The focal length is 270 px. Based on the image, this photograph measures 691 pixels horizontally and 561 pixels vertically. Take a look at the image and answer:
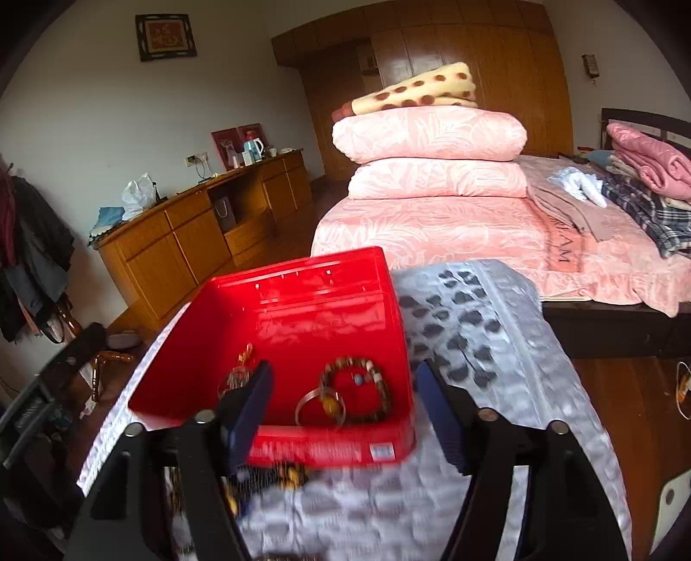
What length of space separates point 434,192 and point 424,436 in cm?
79.1

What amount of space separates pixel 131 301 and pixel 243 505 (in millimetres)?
1808

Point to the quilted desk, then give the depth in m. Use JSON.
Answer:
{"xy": [496, 345], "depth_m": 0.233}

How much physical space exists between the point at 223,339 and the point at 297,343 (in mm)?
119

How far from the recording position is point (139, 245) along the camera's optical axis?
1170 mm

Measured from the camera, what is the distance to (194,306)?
0.304 m

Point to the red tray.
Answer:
[380, 294]

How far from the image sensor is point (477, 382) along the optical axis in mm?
206

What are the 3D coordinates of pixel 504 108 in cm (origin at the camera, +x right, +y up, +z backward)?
(183.9, 215.9, -210.2)

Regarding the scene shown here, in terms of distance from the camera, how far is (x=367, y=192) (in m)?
0.878

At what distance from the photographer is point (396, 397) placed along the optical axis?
0.215 meters

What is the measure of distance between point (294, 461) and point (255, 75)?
368.5 centimetres

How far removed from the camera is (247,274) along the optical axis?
341mm

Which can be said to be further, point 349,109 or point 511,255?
point 349,109

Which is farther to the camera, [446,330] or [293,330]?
[293,330]

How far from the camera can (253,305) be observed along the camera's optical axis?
0.367 metres

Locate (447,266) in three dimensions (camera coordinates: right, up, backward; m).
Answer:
(0.148, 0.041, -0.368)

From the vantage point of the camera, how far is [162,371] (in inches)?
8.82

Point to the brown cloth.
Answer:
(569, 203)

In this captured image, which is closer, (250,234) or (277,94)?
(250,234)
